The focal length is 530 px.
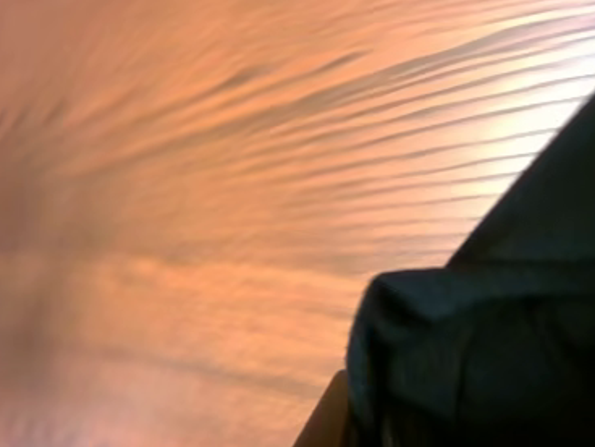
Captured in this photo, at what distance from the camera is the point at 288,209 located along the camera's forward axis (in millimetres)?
316

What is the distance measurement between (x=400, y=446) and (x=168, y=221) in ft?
1.081

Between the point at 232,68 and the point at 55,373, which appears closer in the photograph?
the point at 232,68

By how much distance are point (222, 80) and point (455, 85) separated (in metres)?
0.149

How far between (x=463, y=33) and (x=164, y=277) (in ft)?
0.864

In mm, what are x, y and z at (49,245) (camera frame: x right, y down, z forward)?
(-203, 18, 465)

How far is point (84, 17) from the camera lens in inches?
15.37

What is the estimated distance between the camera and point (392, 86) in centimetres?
26.5

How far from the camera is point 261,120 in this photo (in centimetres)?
31.7

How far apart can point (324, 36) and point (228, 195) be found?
117 mm

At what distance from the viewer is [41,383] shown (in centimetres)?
51.2

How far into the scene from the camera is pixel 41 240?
1.542 ft

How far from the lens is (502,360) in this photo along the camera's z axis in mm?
242

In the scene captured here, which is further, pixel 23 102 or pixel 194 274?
pixel 23 102

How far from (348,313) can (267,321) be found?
61 millimetres

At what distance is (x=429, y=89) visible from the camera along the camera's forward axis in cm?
25.3

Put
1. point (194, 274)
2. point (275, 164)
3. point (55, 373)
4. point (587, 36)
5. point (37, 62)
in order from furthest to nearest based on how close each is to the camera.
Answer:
point (55, 373) > point (37, 62) > point (194, 274) > point (275, 164) > point (587, 36)

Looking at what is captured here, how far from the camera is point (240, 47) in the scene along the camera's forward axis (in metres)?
0.316

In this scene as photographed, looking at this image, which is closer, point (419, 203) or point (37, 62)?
point (419, 203)

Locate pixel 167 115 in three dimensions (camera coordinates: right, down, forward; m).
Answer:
(-0.085, -0.072, 0.360)

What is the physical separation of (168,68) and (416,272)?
20.8 cm

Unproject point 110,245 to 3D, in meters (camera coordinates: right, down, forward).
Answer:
(-0.139, 0.016, 0.419)

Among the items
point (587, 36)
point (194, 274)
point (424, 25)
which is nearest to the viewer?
point (587, 36)
